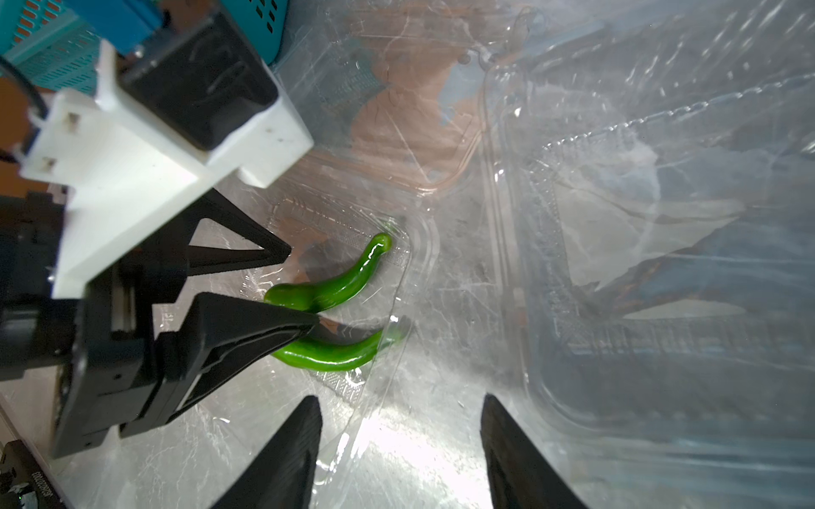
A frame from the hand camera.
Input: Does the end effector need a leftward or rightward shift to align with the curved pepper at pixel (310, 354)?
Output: left
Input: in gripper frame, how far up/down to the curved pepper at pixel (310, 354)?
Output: 5.3 cm down
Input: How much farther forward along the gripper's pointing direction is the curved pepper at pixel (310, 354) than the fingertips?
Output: about 7.6 cm
